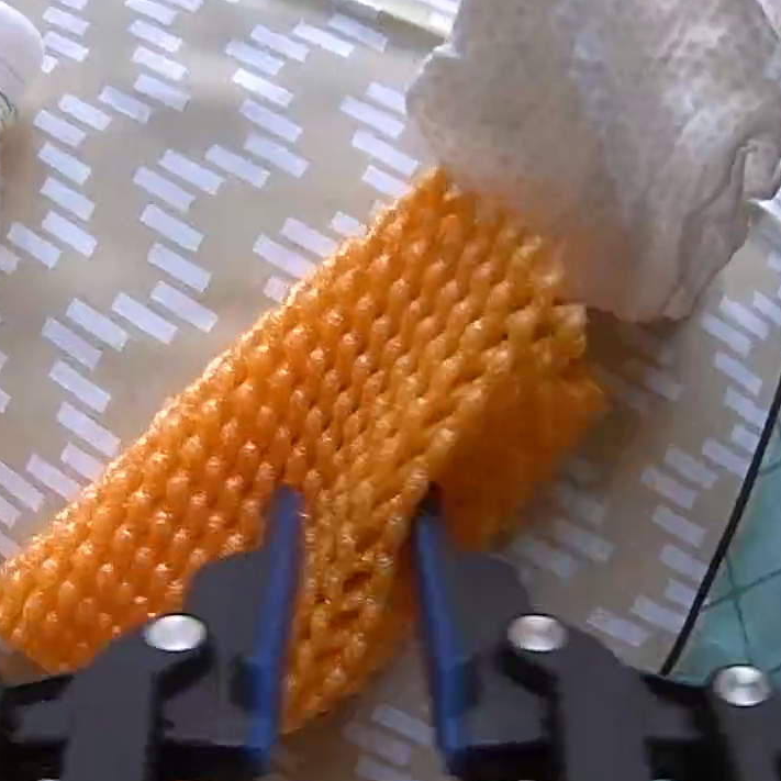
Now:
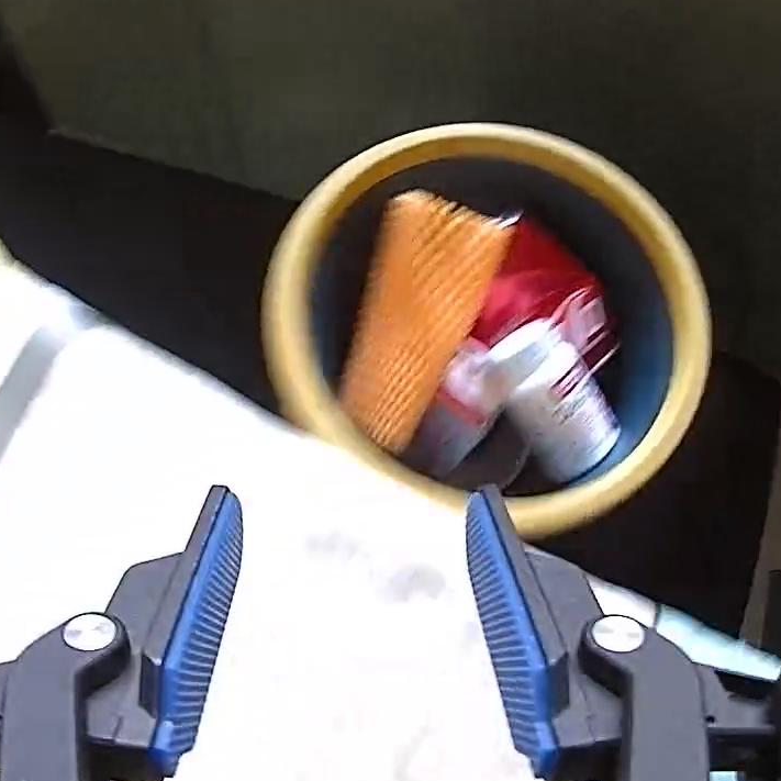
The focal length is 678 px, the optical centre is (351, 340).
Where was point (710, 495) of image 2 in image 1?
hidden
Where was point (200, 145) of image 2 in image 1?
out of view
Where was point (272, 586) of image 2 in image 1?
out of view
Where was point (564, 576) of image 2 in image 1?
on the gripper
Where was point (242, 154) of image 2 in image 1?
out of view
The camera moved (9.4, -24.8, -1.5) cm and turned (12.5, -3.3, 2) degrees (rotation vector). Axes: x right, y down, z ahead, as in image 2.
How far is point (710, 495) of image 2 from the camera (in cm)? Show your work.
In image 1: hidden, so can't triangulate
Depth by eye ~ 91.3 cm
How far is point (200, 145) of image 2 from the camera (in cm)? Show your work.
In image 1: out of view, so can't triangulate
Depth by eye ~ 102.4 cm
